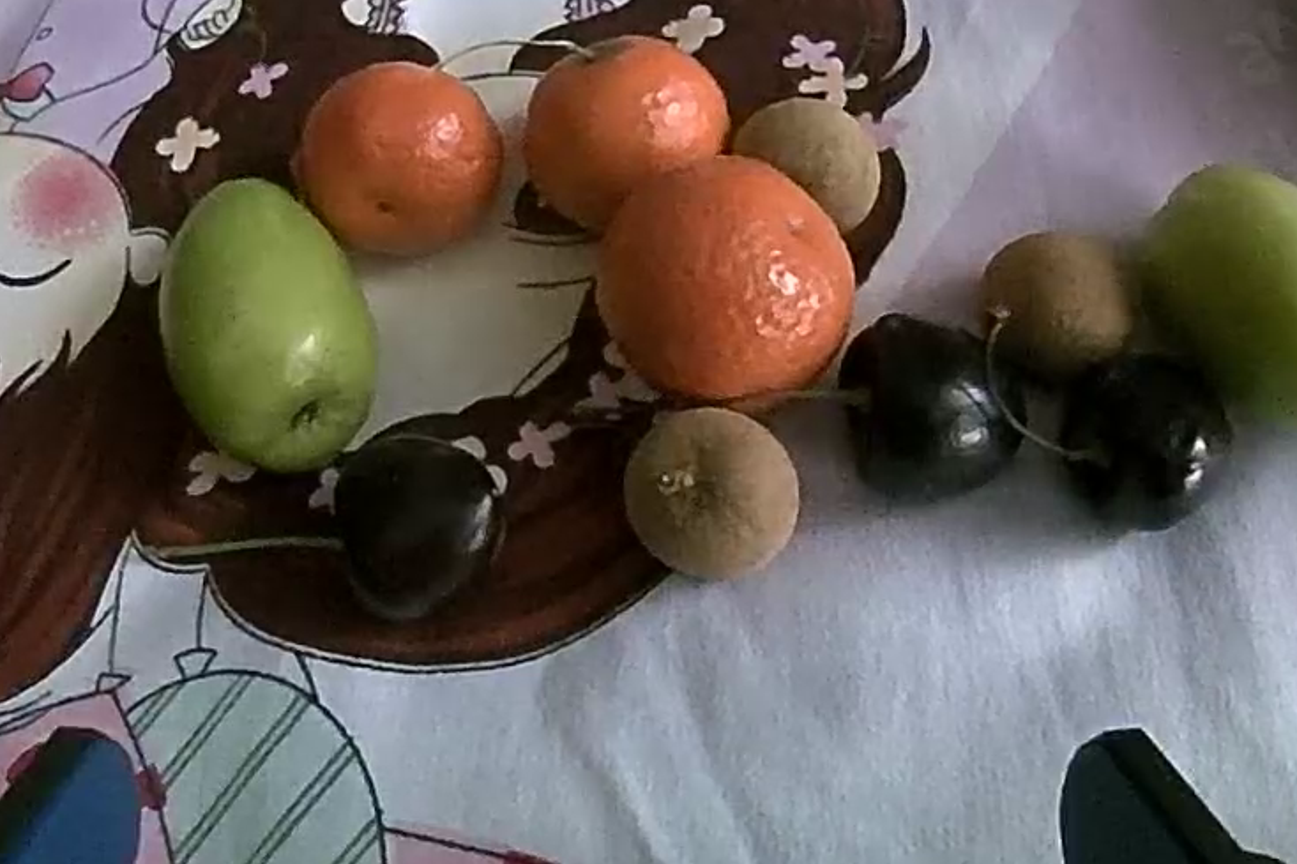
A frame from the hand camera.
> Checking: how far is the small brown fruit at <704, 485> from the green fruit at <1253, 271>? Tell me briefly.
Just about 9 centimetres.
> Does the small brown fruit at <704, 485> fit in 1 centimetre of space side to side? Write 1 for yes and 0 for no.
0
